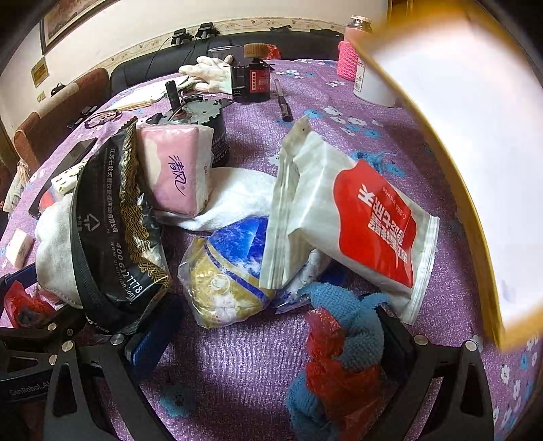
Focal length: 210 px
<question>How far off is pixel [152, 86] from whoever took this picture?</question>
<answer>39.7 centimeters.</answer>
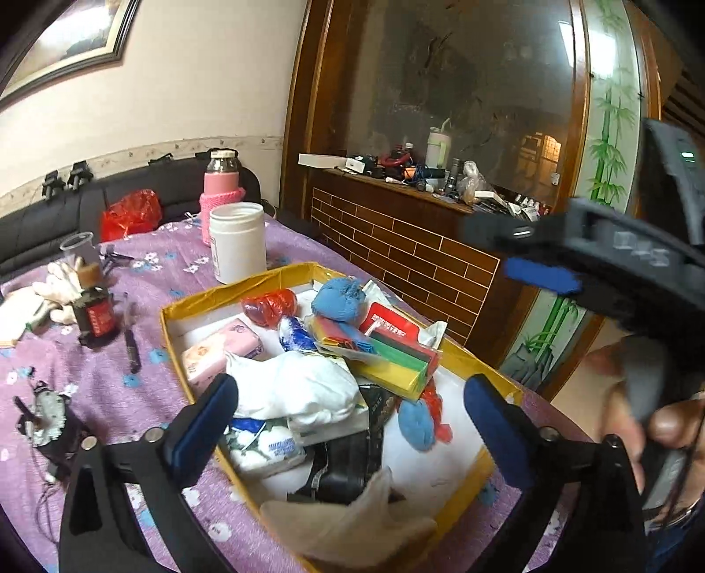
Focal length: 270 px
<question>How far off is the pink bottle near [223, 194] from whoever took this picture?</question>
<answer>42.9 centimeters.</answer>
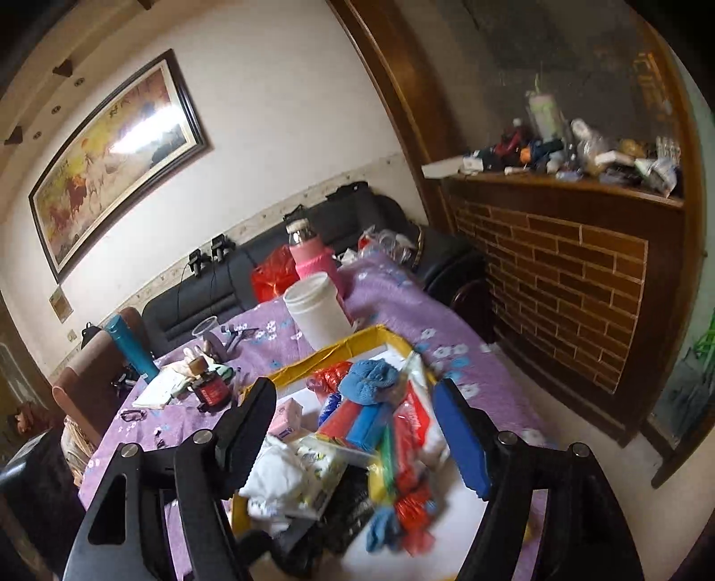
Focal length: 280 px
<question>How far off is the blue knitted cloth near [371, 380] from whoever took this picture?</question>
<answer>26.4 centimeters.</answer>
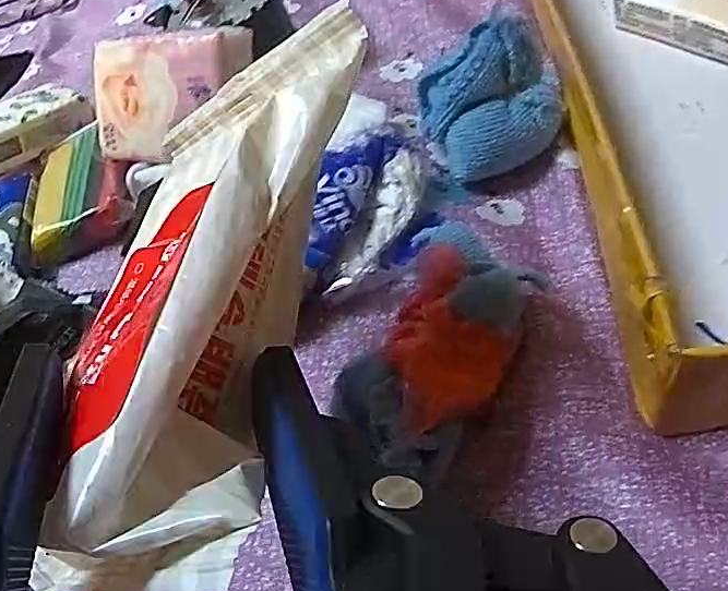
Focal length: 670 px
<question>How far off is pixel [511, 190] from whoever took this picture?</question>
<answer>23.5 centimeters.</answer>
